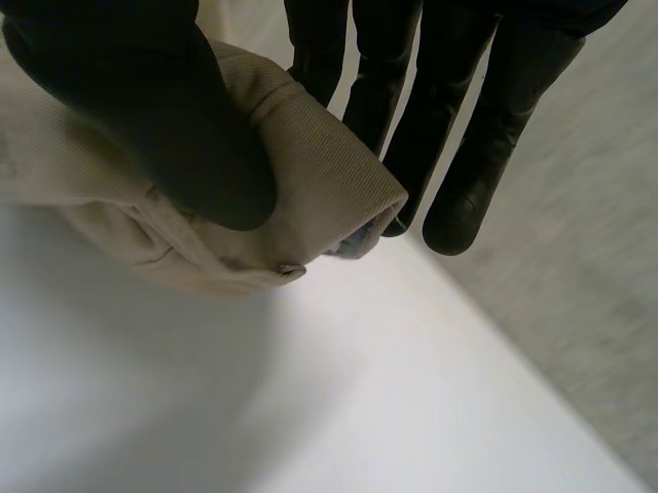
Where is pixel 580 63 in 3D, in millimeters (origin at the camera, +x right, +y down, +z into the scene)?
(360, -254, 566)

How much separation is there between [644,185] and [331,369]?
520 mm

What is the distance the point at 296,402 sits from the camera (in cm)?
24.8

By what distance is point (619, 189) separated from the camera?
553 millimetres

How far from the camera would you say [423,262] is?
55.2cm

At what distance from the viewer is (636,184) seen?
0.542 metres

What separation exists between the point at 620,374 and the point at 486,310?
0.195m

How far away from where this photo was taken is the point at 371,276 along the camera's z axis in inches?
16.81

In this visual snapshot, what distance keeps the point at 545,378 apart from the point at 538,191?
0.285 meters

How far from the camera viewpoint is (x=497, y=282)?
2.125 ft

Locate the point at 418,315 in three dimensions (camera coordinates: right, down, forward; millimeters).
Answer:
(100, 78, 432)

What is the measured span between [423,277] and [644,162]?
33.9 cm

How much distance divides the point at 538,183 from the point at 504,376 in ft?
1.011

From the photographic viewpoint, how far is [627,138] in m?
0.544

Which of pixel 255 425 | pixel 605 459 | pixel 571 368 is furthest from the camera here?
pixel 571 368

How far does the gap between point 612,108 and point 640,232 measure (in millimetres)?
174

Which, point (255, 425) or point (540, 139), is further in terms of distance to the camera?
point (540, 139)

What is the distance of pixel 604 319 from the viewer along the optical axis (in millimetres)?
574

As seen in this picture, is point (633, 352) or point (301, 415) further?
point (633, 352)

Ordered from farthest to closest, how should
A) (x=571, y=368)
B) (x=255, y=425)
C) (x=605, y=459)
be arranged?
(x=571, y=368), (x=605, y=459), (x=255, y=425)

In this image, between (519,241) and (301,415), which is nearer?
(301,415)

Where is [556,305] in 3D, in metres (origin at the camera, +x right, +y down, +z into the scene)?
(0.348, 0.094, 0.605)

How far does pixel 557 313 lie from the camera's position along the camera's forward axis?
605 mm
